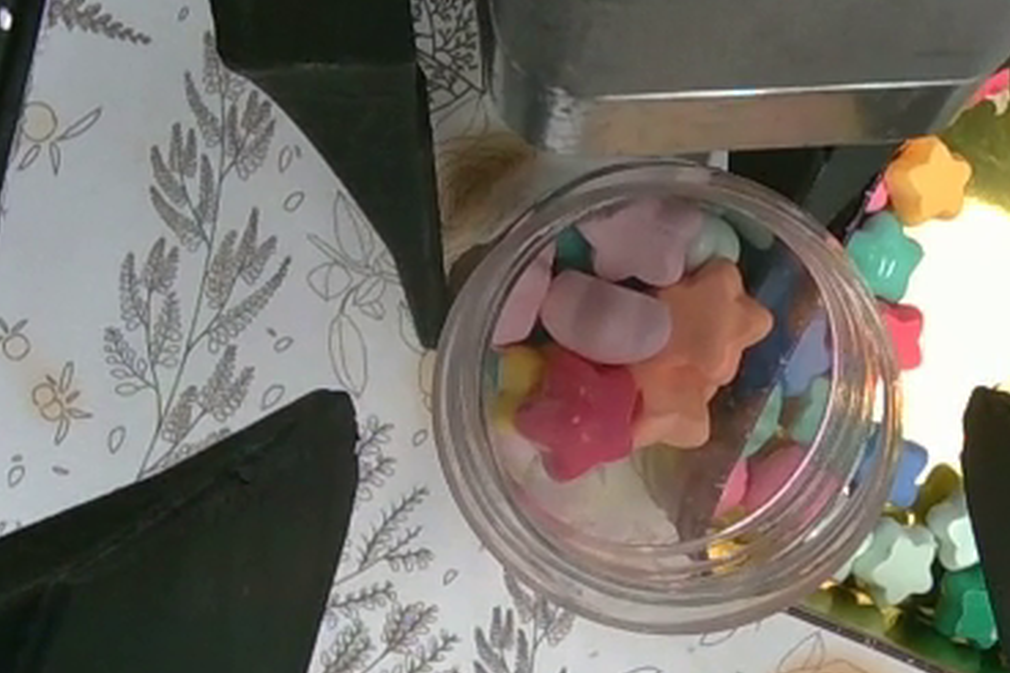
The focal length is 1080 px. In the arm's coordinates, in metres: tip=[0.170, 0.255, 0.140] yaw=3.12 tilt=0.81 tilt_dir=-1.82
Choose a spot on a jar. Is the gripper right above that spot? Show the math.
Jar: pixel (641, 545)
Going straight down, the gripper lands at: (597, 354)
Error right in the image ≈ 0.003 m
Error up in the image ≈ -0.025 m
Image right, in the arm's axes = (cos(yaw), sin(yaw)) = (cos(3.12), sin(3.12)) = (-1.000, 0.022)
Image up, in the arm's axes = (-sin(yaw), cos(yaw)) = (-0.022, -1.000)
Move = error right · image right + error up · image up = 0.003 · (-1.000, 0.022) + (-0.025) · (-0.022, -1.000) = (-0.002, 0.025) m
New position = tip + move = (0.170, 0.255) + (-0.002, 0.025) = (0.168, 0.280) m
Length of the move = √((-0.002)² + 0.025²) = 0.025 m
Lined up (within 0.02 m)? 0.025 ≥ 0.02, so no
